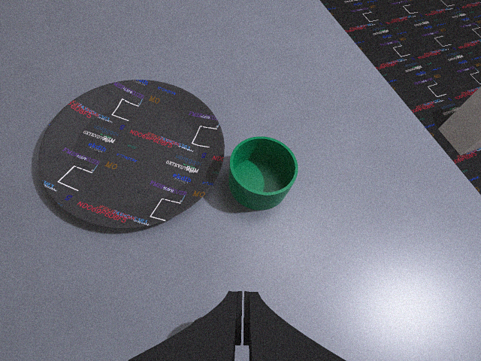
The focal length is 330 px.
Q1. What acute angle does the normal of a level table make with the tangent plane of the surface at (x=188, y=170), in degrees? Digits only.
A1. 89

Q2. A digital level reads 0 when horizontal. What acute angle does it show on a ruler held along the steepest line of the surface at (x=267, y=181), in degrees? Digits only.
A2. 0

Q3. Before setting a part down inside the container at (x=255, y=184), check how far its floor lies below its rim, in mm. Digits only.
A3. 42

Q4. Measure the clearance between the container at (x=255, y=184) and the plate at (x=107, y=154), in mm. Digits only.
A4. 10

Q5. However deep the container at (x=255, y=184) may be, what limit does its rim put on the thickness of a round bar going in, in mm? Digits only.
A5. 74

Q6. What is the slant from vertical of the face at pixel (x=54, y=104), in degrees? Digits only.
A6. 90

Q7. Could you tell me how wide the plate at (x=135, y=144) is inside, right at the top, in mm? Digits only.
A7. 219

